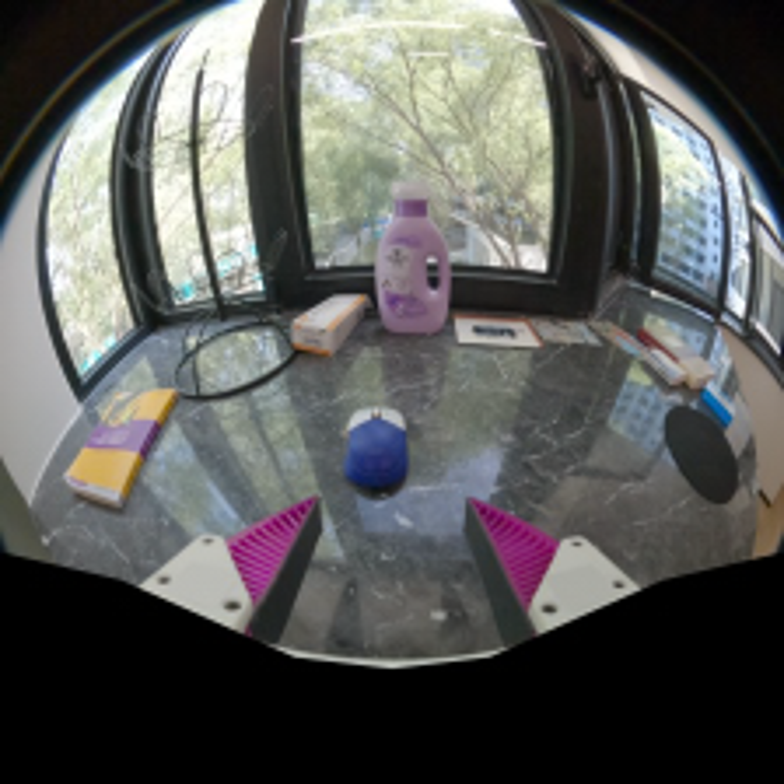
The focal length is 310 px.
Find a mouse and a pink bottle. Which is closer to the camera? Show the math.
Mouse: pixel (376, 449), depth ~ 28.4 cm
Pink bottle: pixel (407, 299), depth ~ 50.5 cm
Compare the depths: 28.4 < 50.5
Closer: mouse
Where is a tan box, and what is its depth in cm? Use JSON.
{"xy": [323, 330], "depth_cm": 47.2}
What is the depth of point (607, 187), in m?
0.390
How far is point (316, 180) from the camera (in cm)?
51.6
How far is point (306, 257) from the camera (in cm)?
59.5
